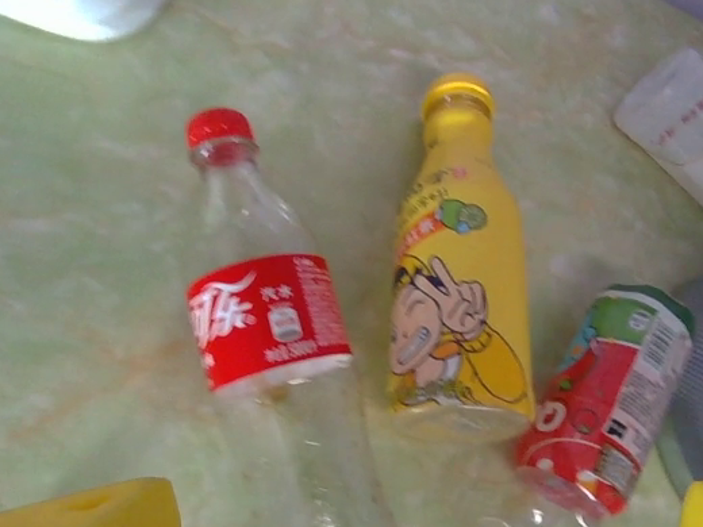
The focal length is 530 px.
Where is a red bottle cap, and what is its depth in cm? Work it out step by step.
Location: (210, 124)
Edges: (187, 130), (247, 122)
Apparent size = sqrt((247 - 187)^2 + (130 - 122)^2) = 61 px
True size: about 2.7 cm
Depth = focal length * true size / apparent size = 530 * 2.7 / 61 = 23.5 cm
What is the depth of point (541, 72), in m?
0.40
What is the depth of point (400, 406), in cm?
22.4
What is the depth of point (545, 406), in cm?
28.1
